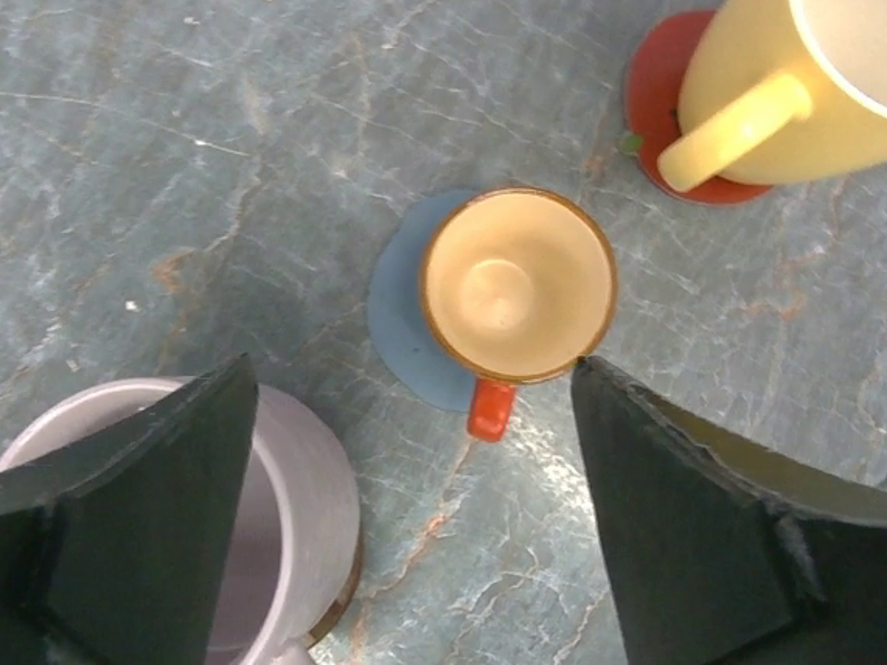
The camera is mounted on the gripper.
- Splitting the photo down the middle, which half would be wrong to throw away if the part of the red coaster at (662, 58) is needed, right or left?
- Right
- Would turning the camera left reduce the error in centring the red coaster at (662, 58)?
- No
